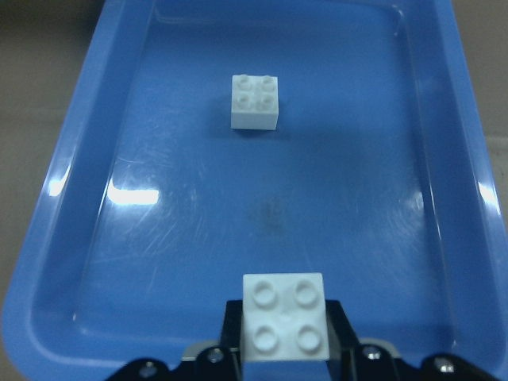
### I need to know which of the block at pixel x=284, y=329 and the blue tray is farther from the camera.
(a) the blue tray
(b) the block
(a) the blue tray

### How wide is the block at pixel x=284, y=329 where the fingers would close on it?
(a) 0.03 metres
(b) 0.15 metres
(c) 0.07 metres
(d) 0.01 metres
(a) 0.03 metres

